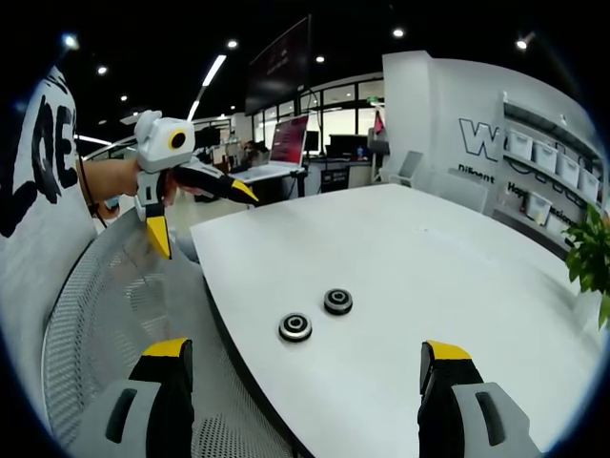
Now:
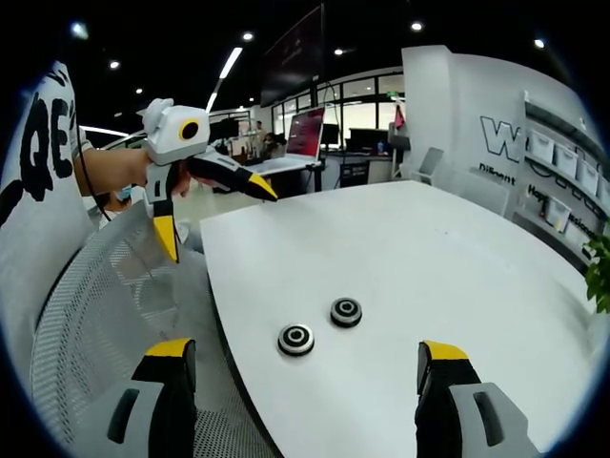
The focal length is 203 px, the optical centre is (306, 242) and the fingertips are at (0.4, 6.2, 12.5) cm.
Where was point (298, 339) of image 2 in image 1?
[297, 326]
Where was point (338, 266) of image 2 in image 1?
[327, 262]
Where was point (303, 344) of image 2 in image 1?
[302, 330]
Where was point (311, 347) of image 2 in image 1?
[309, 333]
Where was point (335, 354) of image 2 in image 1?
[332, 339]
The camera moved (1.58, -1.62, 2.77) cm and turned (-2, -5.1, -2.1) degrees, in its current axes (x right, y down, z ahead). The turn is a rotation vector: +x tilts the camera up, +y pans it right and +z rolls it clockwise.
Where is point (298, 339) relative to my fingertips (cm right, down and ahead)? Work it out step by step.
In image 1: (297, 326)
Lens distortion: too large to triangulate
Estimated depth ≈ 21.6 cm
Right of the camera ≈ -0.9 cm
Down from the camera ≈ 11.1 cm
From the fingertips = (right, down, depth) - fingertips = (-0.9, 11.1, 21.6) - (0.4, 6.2, 12.5) = (-1.3, 4.9, 9.1) cm
Between the fingers? no
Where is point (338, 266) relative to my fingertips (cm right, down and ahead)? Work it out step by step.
In image 1: (327, 262)
Lens distortion: small
With the camera's turn undone = (327, 262) rotated by (2, 5.1, 2.1) degrees = (345, 256)
Disparity in y = 256 - 266 = -10 px
Pixels from centre = 256 - 242 = 14 px
Depth = (focal length · move down - pixels from centre · move ahead) / disparity = (203 · (-1.62) - 14 · 2.77) / (-10) = (-328.86 - 38.78) / (-10) = -367.64 / (-10) = 36.8 cm
Right of the camera = (x - centre x) · depth / focal length = (338 - 306) · 36.8 / 203 = 5.8 cm
Down from the camera = (y - centre y) · depth / focal length = (266 - 242) · 36.8 / 203 = 4.4 cm
From the fingertips = (right, down, depth) - fingertips = (5.8, 4.4, 36.8) - (0.4, 6.2, 12.5) = (5.4, -1.8, 24.3) cm
Between the fingers? no
